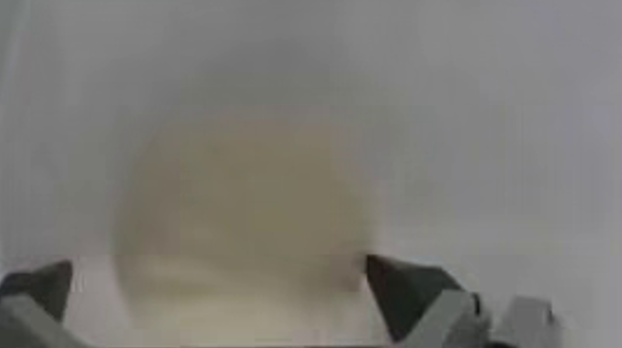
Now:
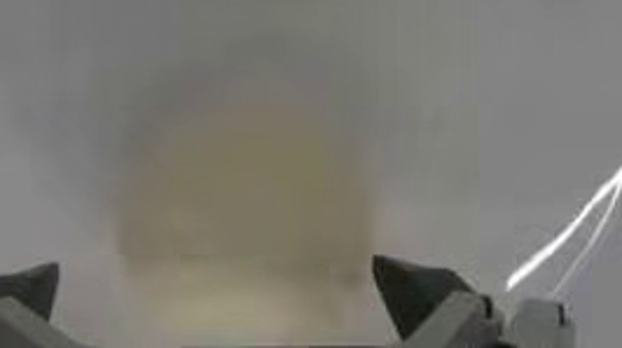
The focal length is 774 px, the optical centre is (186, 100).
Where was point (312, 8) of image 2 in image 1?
[560, 232]
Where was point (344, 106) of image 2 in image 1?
[576, 327]
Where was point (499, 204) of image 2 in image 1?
out of view
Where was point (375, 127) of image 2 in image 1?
out of view
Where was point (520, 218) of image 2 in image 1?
out of view
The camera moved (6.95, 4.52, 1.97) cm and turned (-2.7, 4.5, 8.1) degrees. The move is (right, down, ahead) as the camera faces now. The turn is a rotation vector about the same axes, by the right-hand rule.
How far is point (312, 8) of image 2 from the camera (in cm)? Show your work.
Match in image 1: (560, 232)
Lens distortion: small
Without the rotation = (560, 232) rotated by (2.7, -4.5, -8.1) degrees = (498, 143)
Disparity in x = 498 − 312 = 186 px
Pixels from centre = 498 − 186 = 312 px
Depth = (focal length × move right − pixels from centre × move ahead) / disparity = (774 × 6.95 − 312 × 1.97) / 186 = (5379.3 − 614.64) / 186 = 4764.66 / 186 = 25.6 cm
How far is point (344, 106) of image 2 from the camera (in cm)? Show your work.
Match in image 1: (576, 327)
Lens distortion: small
Without the rotation = (576, 327) rotated by (2.7, -4.5, -8.1) degrees = (523, 230)
Disparity in x = 523 − 344 = 179 px
Pixels from centre = 523 − 186 = 337 px
Depth = (focal length × move right − pixels from centre × move ahead) / disparity = (774 × 6.95 − 337 × 1.97) / 179 = (5379.3 − 663.89) / 179 = 4715.41 / 179 = 26.3 cm
